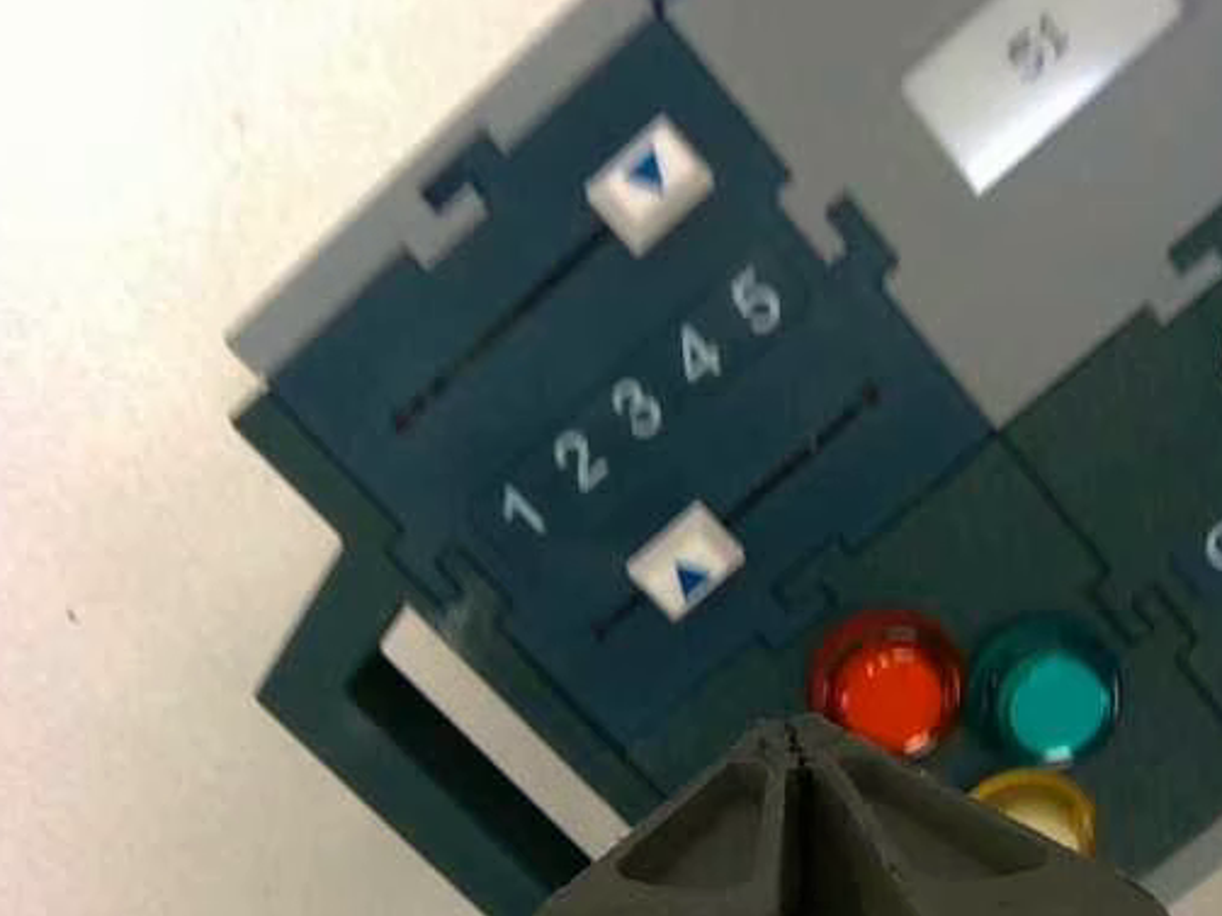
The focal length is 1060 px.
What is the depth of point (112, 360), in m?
0.27
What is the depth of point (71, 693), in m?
0.29
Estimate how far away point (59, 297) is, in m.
0.27
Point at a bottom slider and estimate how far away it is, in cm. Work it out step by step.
Position in the image: (688, 562)
Endpoints: (648, 595), (724, 528)
Span in the image = √((724 - 648)² + (595 - 528)²) = 101 px
Real span ≈ 2.0 cm
Depth = focal length · real span / span in the image = 1060 · 2.0 / 101 = 21.0 cm
